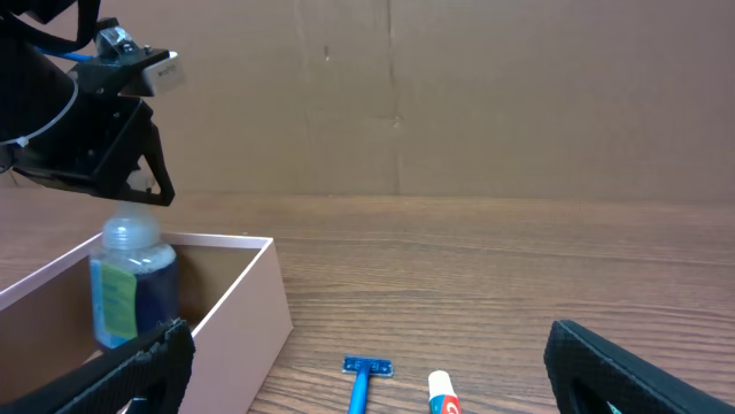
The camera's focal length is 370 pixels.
The blue razor lies roughly 236 millimetres from the fingertips.
